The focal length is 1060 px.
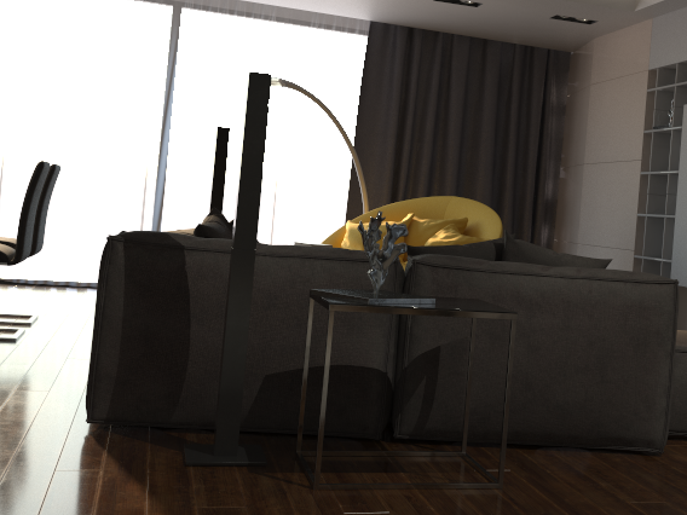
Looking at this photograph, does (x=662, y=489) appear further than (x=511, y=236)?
No

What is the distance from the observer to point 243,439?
13.0 ft

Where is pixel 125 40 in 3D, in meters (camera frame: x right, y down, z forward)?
(-1.82, -1.85, 9.38)

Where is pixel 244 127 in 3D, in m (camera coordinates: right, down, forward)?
(-0.32, -0.43, 3.57)

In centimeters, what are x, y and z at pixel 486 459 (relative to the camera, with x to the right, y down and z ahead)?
(51, 72, 380)

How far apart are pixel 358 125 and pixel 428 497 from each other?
6528 mm

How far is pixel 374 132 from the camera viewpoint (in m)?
9.61

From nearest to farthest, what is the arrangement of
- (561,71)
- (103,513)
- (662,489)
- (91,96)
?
(103,513)
(662,489)
(91,96)
(561,71)

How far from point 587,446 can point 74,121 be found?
253 inches

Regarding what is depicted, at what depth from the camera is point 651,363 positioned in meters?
3.95

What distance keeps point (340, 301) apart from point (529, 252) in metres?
1.19

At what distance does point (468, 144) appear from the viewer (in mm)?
9915

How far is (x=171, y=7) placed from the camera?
30.9 ft

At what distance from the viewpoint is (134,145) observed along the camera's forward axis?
9.43m

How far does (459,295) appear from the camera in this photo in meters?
3.95

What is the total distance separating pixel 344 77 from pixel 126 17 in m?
1.91

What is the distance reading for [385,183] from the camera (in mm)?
9579

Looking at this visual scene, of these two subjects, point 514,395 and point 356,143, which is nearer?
point 514,395

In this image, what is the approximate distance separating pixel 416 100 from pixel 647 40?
2.49 meters

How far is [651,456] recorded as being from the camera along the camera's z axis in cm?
398

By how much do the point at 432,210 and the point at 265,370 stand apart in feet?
15.2

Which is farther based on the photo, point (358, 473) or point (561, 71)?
point (561, 71)

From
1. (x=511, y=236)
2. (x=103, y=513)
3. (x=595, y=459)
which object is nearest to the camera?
(x=103, y=513)
